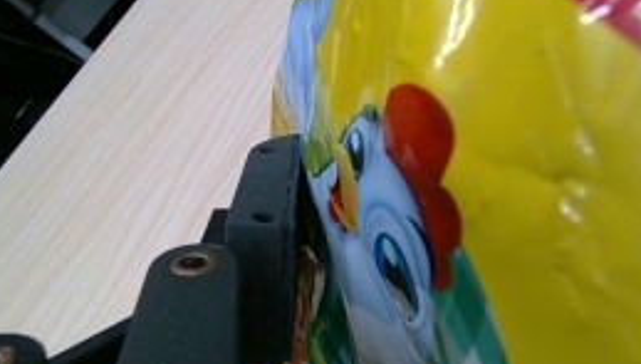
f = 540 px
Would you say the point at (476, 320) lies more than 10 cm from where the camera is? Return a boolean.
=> false
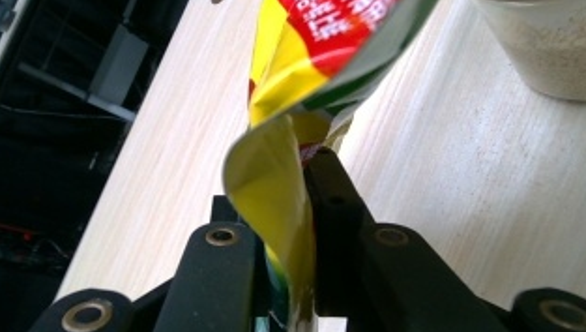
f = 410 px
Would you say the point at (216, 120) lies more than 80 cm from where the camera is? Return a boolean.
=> false
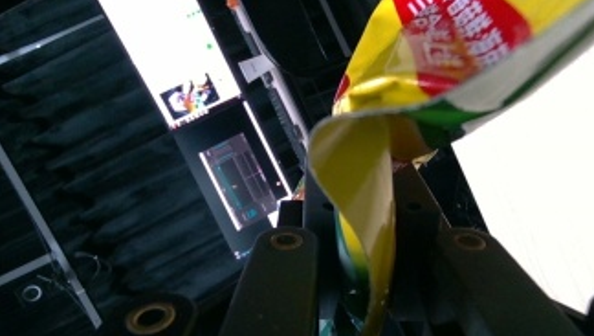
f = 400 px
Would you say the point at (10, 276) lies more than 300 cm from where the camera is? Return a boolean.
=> false
